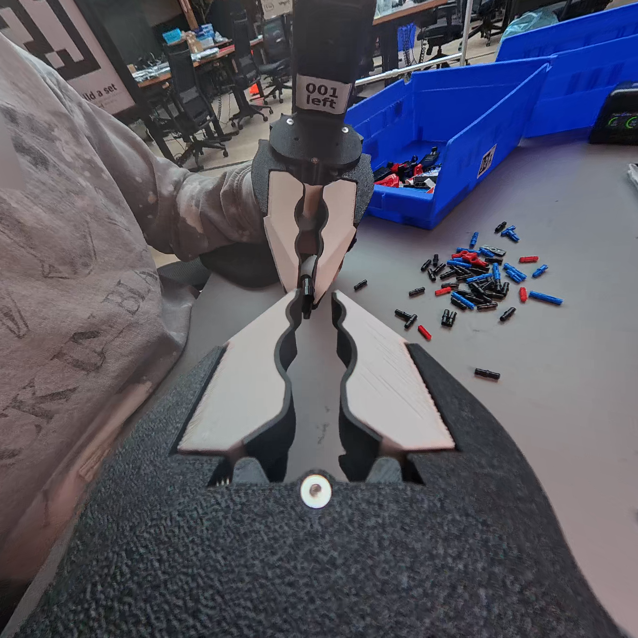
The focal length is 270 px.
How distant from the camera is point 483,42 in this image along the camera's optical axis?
4030 millimetres

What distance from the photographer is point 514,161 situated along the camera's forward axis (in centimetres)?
40.1

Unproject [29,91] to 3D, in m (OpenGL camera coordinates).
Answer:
(-0.251, 0.198, -0.232)

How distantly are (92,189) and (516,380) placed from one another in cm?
41.5

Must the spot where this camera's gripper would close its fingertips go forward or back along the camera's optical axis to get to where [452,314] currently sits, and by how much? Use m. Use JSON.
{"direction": "forward", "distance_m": 0.092}

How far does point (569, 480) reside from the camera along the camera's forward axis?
0.516 ft

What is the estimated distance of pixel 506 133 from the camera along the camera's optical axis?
0.357 m

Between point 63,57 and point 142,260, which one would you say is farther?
point 63,57

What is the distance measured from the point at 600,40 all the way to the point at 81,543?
0.861 meters

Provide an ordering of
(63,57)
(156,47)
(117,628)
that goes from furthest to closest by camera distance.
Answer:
(156,47)
(63,57)
(117,628)

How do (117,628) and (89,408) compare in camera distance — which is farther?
(89,408)

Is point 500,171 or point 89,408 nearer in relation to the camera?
point 89,408

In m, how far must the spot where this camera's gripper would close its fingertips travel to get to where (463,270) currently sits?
0.197

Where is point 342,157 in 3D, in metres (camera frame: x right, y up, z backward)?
(0.018, 0.123, -0.203)

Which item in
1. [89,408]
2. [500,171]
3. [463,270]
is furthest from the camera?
[500,171]

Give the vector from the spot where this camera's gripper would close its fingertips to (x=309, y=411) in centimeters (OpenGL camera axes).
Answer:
(-0.8, -9.0, -6.8)

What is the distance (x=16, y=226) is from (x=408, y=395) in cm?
28.7

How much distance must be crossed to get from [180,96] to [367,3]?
11.438ft

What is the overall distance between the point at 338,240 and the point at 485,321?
0.156 metres

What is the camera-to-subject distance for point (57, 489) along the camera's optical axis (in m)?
0.212

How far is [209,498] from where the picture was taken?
0.050 metres

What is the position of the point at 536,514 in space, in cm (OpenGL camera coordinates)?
(4.2, -3.8, -5.2)

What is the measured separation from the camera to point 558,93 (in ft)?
1.266

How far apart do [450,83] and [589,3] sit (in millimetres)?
2797

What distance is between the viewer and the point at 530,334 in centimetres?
22.1

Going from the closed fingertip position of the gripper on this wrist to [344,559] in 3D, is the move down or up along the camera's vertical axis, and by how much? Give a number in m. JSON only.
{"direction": "down", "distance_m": 0.053}

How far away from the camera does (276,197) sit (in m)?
0.188
